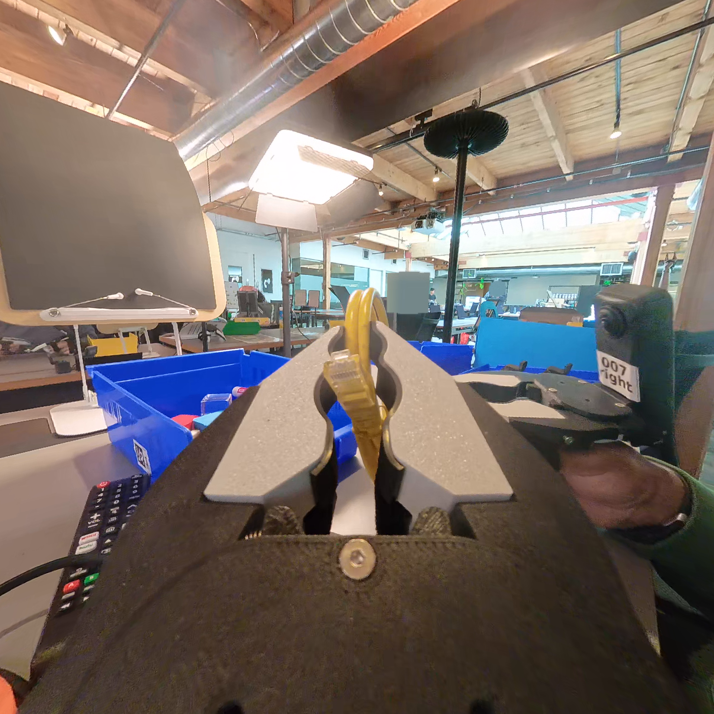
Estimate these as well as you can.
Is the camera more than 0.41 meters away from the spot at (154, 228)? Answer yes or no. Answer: yes
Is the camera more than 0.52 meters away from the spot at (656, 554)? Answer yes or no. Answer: no
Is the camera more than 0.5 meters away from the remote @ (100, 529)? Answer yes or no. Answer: no
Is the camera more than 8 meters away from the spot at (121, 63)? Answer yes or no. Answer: no
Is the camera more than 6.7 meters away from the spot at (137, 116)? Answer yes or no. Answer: no
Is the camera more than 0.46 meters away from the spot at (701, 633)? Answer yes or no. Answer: no
